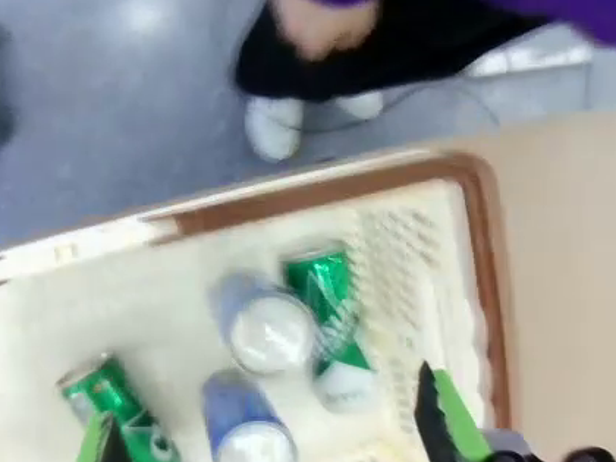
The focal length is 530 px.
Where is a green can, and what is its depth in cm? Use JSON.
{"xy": [319, 280], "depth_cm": 38.8}
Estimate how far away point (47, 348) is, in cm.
40.9
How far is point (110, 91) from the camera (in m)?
1.263
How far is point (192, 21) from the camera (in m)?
1.265
